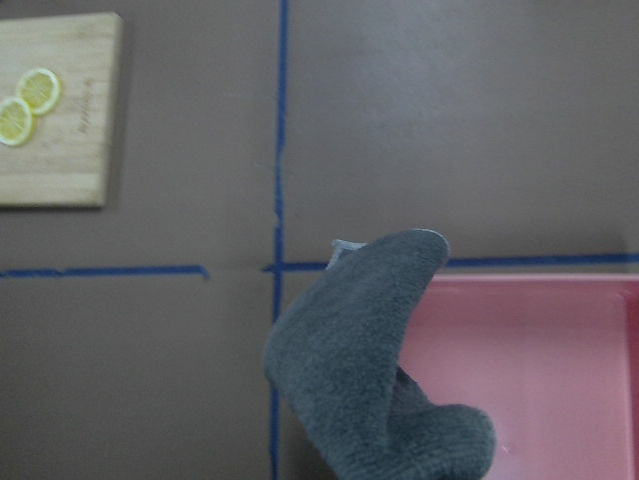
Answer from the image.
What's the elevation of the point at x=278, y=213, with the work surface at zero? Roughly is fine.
Its height is 0 centimeters.
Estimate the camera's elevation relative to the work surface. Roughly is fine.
It's 50 centimeters up.
